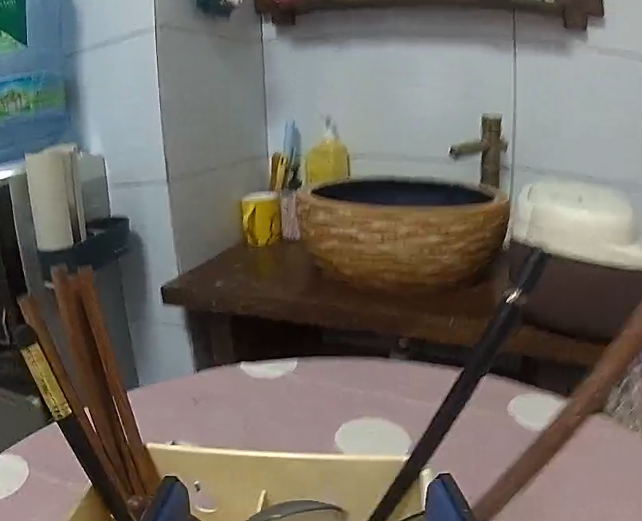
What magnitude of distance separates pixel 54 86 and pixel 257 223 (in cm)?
53.8

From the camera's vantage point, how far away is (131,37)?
2.695 ft

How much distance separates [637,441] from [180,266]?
2.732 ft

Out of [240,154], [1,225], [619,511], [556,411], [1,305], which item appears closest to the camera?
[619,511]

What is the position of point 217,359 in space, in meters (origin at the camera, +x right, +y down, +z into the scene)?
(-0.201, 0.187, 0.916)

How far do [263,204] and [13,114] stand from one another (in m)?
0.571

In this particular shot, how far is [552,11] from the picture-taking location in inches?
33.93

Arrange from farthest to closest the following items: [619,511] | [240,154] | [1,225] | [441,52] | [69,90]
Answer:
[240,154]
[441,52]
[69,90]
[1,225]
[619,511]

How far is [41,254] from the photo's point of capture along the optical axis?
75.1 cm

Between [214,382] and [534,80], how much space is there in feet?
2.988

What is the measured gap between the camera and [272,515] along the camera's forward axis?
19.0cm

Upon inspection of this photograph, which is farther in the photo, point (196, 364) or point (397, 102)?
point (397, 102)

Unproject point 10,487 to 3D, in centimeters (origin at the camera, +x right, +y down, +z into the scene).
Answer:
(-30.0, 20.3, 36.3)

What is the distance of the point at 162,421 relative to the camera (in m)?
0.473

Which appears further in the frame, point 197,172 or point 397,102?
point 397,102

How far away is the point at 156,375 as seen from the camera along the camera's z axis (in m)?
1.054

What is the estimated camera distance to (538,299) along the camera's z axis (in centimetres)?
63.7

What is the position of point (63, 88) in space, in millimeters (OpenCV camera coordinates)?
(-503, -370, 847)

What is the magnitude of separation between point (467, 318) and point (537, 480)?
13.63 inches

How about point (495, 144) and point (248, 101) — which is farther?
point (248, 101)

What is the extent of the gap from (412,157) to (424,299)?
0.467 meters

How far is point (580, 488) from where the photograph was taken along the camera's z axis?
1.157 feet

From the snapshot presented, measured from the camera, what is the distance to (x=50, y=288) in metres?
0.801
